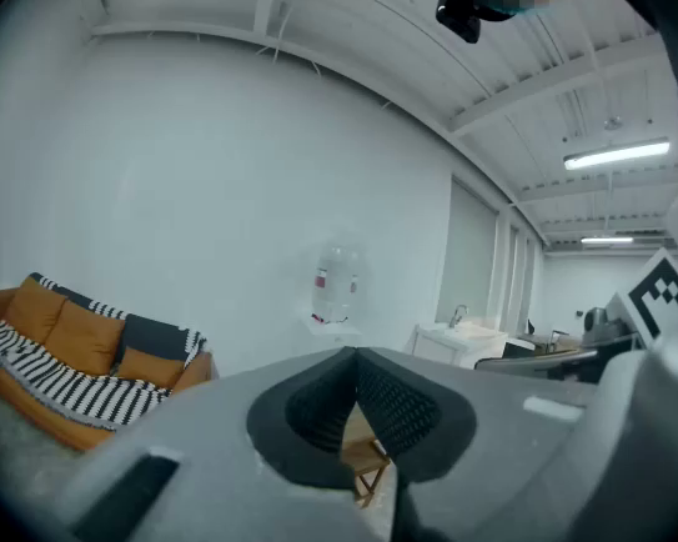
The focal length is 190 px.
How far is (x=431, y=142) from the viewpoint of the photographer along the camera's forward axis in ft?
5.391

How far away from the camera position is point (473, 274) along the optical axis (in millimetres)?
2288

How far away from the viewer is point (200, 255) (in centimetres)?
98.6

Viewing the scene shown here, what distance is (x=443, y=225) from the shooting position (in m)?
1.732

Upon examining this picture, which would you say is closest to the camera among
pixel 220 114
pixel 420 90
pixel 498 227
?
pixel 220 114

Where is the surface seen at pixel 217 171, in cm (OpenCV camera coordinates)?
(-76.0, -59.6, 97.8)

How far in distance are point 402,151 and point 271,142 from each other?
3.778 ft

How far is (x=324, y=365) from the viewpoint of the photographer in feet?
0.306

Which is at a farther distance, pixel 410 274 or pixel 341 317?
pixel 410 274

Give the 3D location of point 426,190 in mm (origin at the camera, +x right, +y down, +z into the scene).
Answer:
(846, -784, 1621)

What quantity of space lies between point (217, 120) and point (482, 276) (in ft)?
11.580

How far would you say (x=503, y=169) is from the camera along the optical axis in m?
1.988

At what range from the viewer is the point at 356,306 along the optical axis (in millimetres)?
1379

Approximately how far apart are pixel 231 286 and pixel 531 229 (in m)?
5.697

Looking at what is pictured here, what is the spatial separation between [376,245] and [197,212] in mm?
1227

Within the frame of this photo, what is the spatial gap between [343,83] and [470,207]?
2250 mm

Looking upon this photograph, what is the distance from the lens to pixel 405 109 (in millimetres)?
1378

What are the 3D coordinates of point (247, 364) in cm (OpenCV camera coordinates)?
(-59.3, 60.5, 111.8)

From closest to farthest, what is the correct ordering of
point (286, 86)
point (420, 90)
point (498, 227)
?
point (286, 86)
point (420, 90)
point (498, 227)

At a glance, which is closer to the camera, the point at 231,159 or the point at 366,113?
the point at 231,159

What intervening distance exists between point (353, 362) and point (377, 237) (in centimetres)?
138.2

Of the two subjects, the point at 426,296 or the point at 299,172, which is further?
the point at 426,296

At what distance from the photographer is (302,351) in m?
1.066
